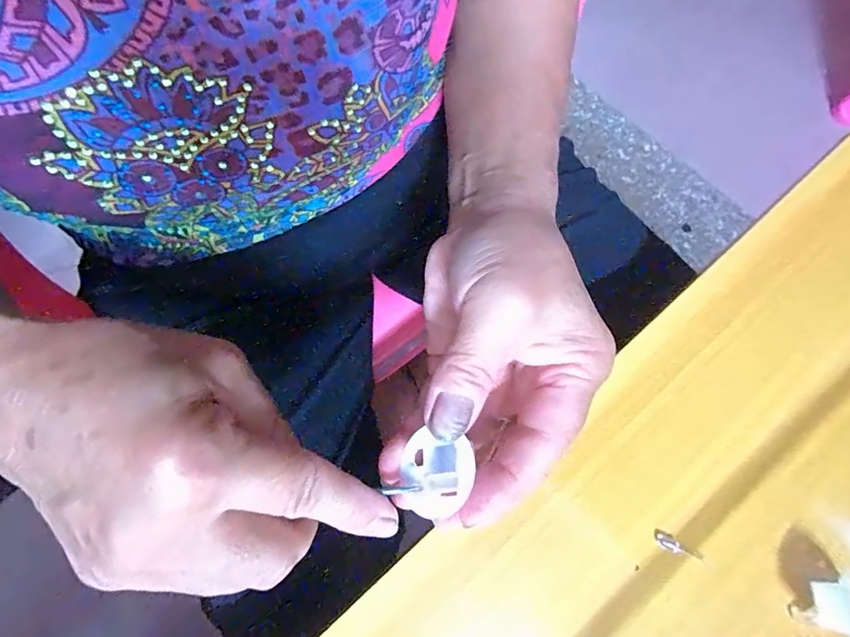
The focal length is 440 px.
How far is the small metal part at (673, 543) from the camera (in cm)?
21.4
